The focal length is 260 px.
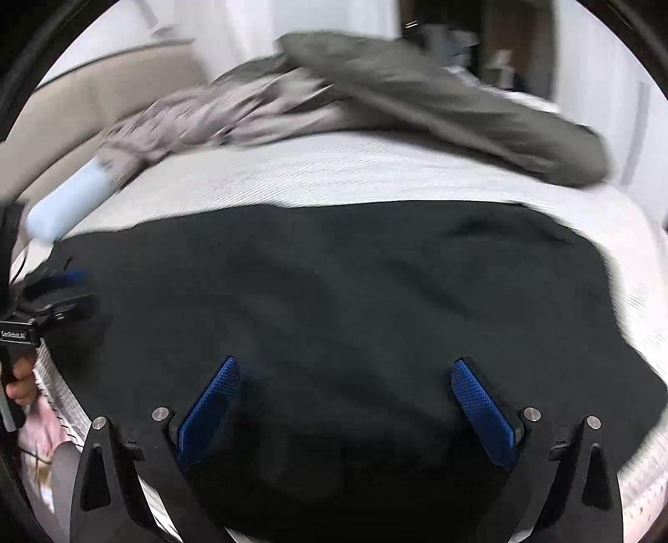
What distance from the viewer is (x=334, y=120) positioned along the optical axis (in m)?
0.632

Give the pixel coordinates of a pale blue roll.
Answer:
[71,201]

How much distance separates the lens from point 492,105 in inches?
16.33

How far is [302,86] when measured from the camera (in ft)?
1.895

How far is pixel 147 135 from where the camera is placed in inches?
25.34

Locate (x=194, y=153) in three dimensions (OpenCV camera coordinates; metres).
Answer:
(-0.472, -0.424, 0.672)

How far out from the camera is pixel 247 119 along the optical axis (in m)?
0.614

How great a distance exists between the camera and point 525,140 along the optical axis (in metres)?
0.418

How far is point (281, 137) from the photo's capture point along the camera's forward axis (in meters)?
0.631

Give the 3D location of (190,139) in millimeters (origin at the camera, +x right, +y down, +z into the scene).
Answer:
(-510, -491, 677)

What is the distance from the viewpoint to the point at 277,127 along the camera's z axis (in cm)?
61.9

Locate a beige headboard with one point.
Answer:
[84, 109]
